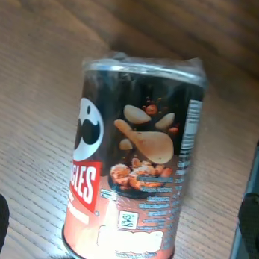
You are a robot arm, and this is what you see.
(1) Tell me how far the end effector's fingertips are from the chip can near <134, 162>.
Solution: 25 millimeters
